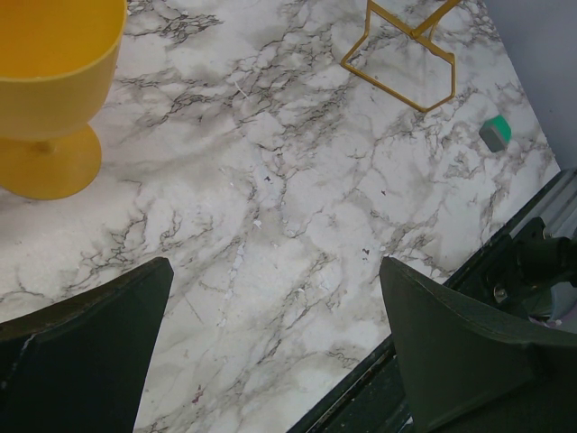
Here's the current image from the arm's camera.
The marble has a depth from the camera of 350 millimetres.
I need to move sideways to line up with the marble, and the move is 22 millimetres left.
